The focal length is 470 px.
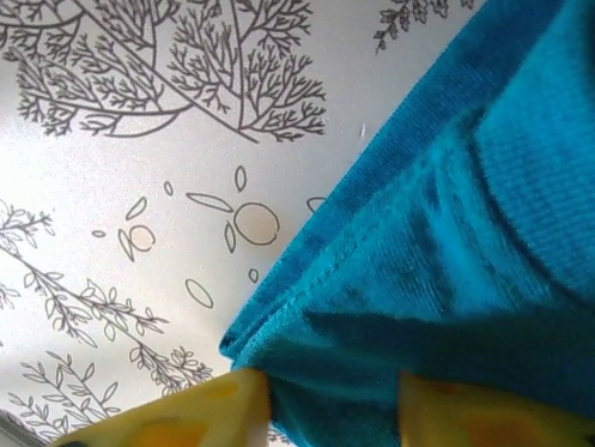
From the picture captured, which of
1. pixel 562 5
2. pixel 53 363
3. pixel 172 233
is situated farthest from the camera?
pixel 53 363

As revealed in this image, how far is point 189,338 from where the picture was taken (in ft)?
0.353

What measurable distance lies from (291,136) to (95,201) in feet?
0.145

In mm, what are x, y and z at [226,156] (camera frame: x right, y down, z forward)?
(-13, -12, 86)

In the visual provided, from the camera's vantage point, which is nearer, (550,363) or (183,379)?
(550,363)

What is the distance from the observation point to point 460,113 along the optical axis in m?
0.070

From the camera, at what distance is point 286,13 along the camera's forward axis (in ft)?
0.238

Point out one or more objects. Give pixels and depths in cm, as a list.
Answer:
- shirt [540,199]: 5.7 cm

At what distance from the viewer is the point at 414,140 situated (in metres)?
0.075

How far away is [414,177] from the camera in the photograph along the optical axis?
0.225 ft

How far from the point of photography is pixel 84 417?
0.424 feet

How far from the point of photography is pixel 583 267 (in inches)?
2.29

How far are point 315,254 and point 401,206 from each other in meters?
0.023

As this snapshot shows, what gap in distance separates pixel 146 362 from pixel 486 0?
0.103 meters

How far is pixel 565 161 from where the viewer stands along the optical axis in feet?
0.181

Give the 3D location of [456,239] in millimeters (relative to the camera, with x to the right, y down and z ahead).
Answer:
(22, 2, 64)

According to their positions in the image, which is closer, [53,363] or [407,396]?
[407,396]

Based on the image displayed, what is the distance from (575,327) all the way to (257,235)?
0.184 ft
